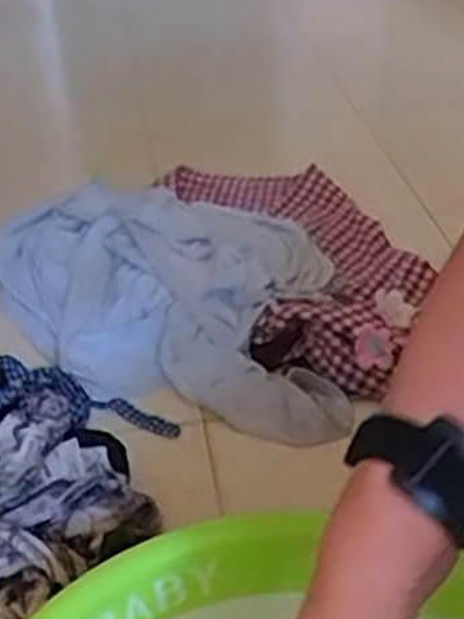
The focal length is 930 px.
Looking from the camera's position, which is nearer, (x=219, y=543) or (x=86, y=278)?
(x=219, y=543)

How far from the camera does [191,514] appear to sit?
2.492ft

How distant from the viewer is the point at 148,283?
2.918 ft

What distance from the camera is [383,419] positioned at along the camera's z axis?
1.311 feet

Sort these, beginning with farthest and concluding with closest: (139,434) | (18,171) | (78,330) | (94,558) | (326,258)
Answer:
(18,171)
(326,258)
(78,330)
(139,434)
(94,558)

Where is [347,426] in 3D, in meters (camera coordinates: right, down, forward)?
(0.094, 0.096, 0.765)

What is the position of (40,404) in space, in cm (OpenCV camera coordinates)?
(-14.1, 7.0, 67.8)

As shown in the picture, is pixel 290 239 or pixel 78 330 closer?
pixel 78 330

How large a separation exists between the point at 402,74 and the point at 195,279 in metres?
1.320

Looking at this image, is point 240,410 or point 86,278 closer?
point 240,410

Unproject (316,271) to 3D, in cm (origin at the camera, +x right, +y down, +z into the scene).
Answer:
(8.5, -3.8, 93.8)

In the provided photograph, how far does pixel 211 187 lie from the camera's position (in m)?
1.118

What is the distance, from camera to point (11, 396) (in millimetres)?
722

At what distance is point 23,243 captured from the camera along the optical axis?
1.022m

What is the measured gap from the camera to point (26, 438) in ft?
2.149

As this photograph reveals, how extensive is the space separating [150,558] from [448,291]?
239 mm

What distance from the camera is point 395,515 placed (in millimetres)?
367

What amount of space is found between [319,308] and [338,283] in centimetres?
15.0

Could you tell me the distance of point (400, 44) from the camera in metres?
2.095

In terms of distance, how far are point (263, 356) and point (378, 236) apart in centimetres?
25.1

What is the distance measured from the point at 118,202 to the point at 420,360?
25.25 inches

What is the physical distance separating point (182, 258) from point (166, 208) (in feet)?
0.315

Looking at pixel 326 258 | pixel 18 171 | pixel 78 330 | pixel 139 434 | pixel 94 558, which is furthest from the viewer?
pixel 18 171
